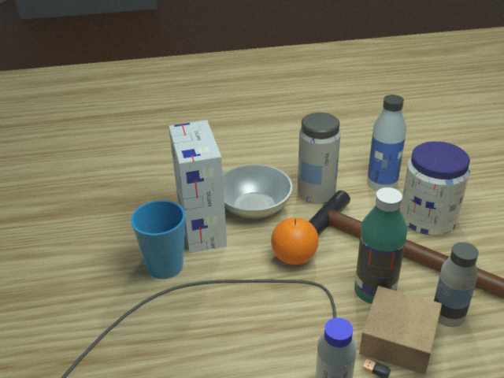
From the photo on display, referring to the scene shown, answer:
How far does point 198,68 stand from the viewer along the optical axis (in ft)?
4.45

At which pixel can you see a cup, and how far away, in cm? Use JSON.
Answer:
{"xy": [163, 245], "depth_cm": 77.6}

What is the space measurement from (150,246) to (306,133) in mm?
285

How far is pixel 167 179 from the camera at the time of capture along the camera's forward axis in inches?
39.90

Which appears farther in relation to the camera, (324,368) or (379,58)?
(379,58)

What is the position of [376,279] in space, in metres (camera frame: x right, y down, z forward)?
(0.159, 0.115, 0.750)

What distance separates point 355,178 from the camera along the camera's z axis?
1004 millimetres

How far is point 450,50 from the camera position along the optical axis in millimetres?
1408

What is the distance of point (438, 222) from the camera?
86.1 cm

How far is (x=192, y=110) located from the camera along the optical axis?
120.1 cm

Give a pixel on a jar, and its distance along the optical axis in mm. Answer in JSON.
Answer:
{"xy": [435, 187], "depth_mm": 826}

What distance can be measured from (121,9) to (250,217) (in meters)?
3.19

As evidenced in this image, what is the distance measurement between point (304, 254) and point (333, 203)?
0.13 m

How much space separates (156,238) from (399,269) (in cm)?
31.6

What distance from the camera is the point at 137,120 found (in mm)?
1176

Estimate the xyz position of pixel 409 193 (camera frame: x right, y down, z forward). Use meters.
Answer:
(0.230, 0.006, 0.865)

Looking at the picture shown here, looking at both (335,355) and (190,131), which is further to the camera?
(190,131)

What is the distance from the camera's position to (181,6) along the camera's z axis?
381.1 centimetres

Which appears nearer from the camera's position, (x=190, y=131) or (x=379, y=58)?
(x=190, y=131)
